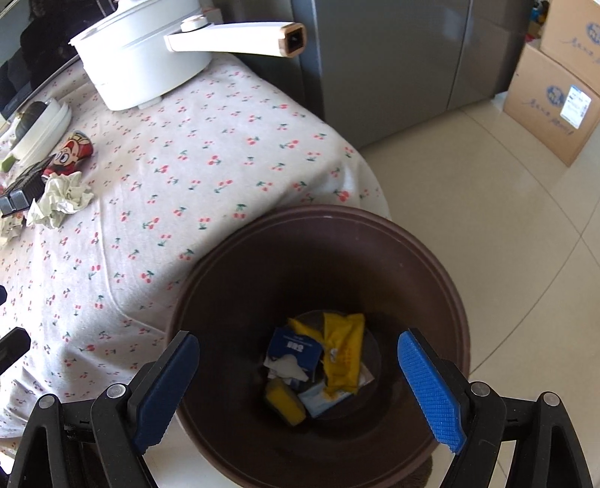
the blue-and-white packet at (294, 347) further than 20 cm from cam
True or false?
true
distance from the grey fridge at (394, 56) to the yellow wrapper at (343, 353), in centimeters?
It's about 53.5 cm.
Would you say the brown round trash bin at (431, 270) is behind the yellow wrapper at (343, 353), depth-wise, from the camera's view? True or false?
false
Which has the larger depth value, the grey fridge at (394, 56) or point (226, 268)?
The grey fridge at (394, 56) is more distant.
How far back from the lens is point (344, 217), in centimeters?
24.5 cm, roughly.
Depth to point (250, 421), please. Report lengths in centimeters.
It's about 26.2 cm away.
